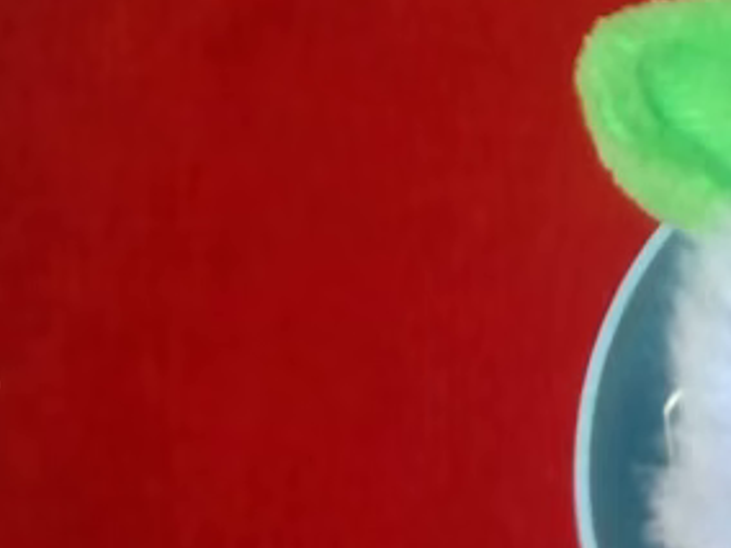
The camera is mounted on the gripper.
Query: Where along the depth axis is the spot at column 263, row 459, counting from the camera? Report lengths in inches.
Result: Approx. 11.6 in.
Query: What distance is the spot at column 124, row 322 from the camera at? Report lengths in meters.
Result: Approx. 0.311 m.
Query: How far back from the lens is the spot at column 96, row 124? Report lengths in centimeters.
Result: Approx. 32.5 cm.
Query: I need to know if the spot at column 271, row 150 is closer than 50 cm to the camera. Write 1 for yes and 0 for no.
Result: 1
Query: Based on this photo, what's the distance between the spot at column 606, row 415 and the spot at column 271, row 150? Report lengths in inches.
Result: Approx. 4.5 in.
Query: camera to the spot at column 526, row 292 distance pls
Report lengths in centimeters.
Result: Approx. 28.7 cm.
